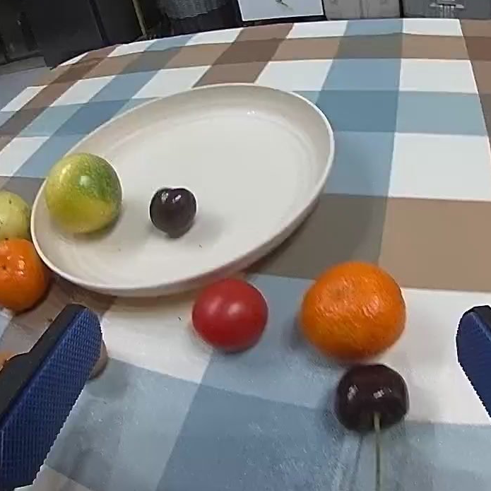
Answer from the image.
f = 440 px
Query: With a dark bar growing down from the image's top, would the dark cherry at (172, 210) stay uncovered longer than the stemmed cherry at (372, 398)?
Result: no
Query: Which way, right or left, would the stemmed cherry at (372, 398) travel in the picture if someone kicked it straight away from the dark cherry at (172, 210)?
Result: right
Query: If a plate must go to the left of both the tomato at (229, 313) and the yellow-green passion fruit at (83, 193) in the image, which one must it go beside, the yellow-green passion fruit at (83, 193) or the tomato at (229, 313)?
Result: the yellow-green passion fruit
Query: If I pad the canvas so the stemmed cherry at (372, 398) ends up centred, which side needs the extra padding, right or left?
Result: right
Query: If a grayscale depth render shows close things white and distant things black, which would be blacker, the dark cherry at (172, 210) or the stemmed cherry at (372, 398)?
Result: the dark cherry
